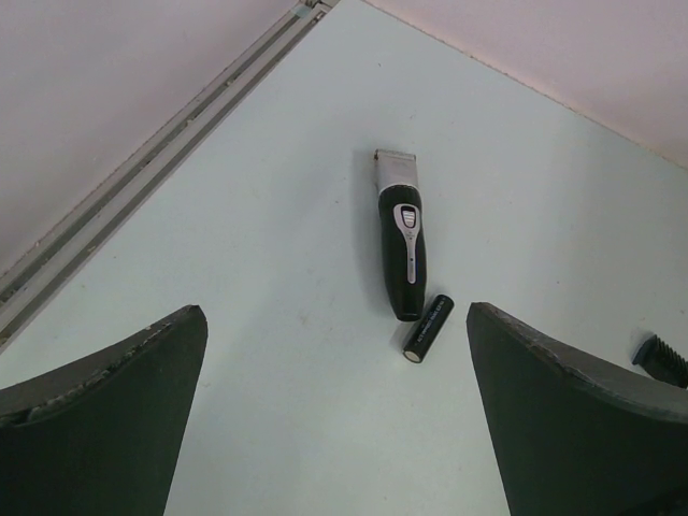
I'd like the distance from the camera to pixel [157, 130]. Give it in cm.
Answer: 49.4
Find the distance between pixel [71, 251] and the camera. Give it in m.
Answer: 0.385
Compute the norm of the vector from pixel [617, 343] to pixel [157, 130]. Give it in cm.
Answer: 51.9
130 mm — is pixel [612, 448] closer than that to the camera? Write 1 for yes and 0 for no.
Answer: 1
